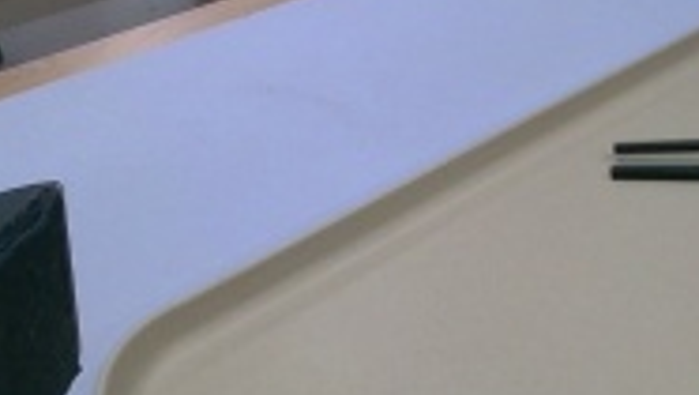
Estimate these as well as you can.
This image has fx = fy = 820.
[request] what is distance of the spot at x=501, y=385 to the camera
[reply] 8.5 inches
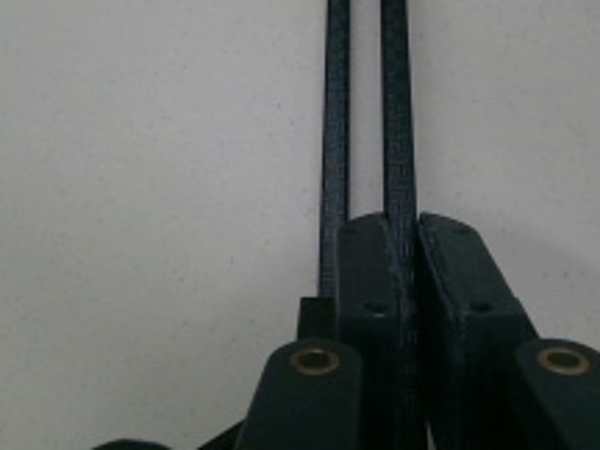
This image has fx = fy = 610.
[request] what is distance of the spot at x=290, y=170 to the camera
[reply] 4.9 inches
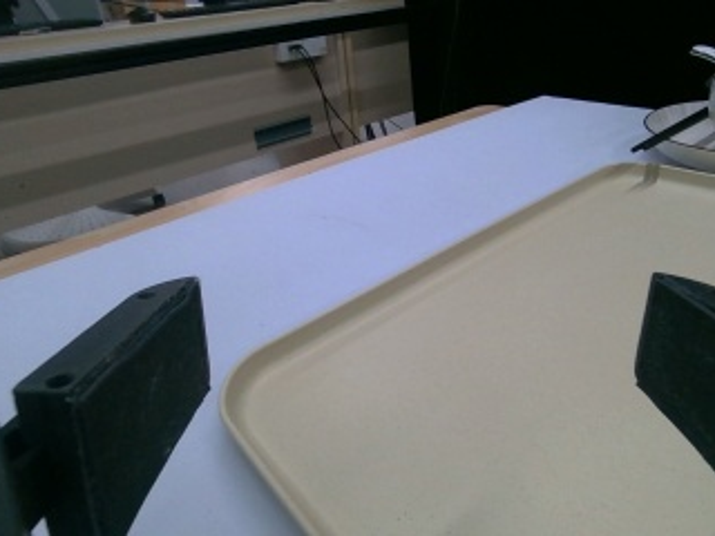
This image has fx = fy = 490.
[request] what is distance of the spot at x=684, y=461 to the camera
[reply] 6.6 inches
